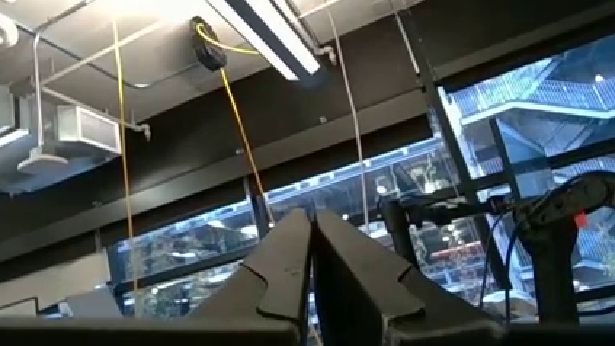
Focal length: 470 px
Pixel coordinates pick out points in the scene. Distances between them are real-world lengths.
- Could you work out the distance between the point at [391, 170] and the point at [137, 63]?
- 1.80 m.
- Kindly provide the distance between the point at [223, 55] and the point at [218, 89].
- 0.47 m.
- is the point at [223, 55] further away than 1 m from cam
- Yes.
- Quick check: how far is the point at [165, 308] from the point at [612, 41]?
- 3.36 m.
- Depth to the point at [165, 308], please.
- 3.37 m.
